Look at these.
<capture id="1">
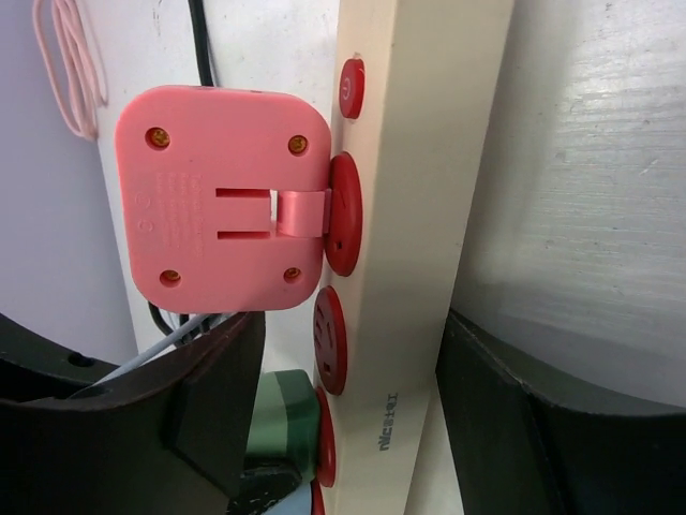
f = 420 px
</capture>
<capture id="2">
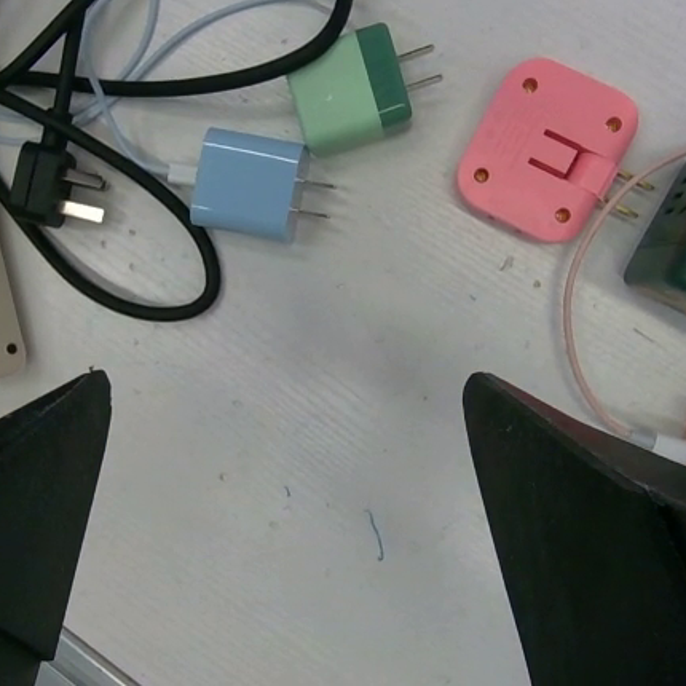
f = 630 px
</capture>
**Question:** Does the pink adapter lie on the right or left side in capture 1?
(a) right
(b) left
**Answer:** (b) left

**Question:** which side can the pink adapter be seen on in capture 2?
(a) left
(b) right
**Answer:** (b) right

